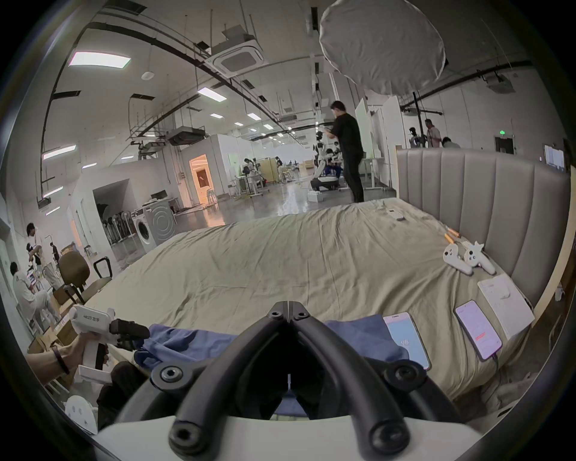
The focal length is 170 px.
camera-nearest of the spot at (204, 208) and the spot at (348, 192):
The spot at (348, 192).
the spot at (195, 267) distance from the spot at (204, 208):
6.03 m.
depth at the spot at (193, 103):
5.42 m.
